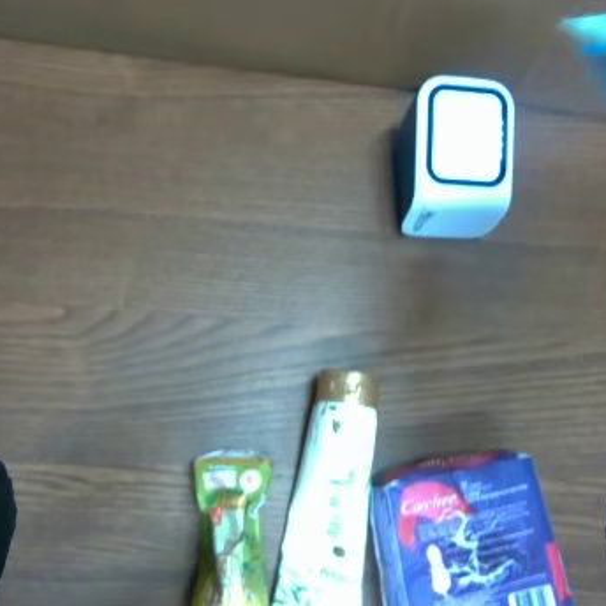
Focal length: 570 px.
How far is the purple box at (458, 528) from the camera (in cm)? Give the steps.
True size ≈ 12.8 cm
Edges: (374, 528), (550, 528)
Size in pixels = 550 − 374 = 176 px
Depth = focal length × true size / size in pixels = 570 × 12.8 / 176 = 41.5 cm
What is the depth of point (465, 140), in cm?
48.8
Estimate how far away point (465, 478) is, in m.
0.415
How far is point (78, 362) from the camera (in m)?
0.452
